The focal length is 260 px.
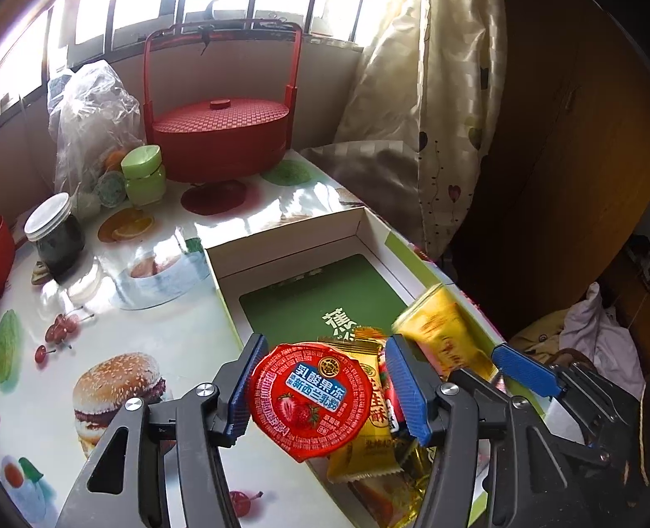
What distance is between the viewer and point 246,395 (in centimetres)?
8.1

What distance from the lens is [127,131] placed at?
0.223 m

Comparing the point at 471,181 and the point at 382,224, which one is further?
the point at 471,181

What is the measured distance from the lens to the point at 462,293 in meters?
0.229

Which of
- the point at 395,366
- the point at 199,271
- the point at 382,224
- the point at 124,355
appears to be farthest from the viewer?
the point at 382,224

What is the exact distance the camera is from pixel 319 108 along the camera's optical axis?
1.807 ft

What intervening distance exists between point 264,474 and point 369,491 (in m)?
0.061

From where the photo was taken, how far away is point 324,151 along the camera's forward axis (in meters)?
0.566

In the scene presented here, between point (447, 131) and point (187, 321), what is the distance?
583 mm

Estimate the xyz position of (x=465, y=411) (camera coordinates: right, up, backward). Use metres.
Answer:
(0.044, -0.045, -0.061)

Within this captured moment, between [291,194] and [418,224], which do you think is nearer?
[291,194]

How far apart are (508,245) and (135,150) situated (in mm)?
979

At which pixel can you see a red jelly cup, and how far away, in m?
(308, 401), 0.085 m

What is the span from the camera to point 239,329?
16.9cm

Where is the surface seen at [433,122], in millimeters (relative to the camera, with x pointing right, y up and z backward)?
(233, 307, -455)

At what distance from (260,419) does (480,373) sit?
0.131 meters

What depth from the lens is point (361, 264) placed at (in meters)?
0.230

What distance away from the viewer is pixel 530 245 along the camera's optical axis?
2.068 feet
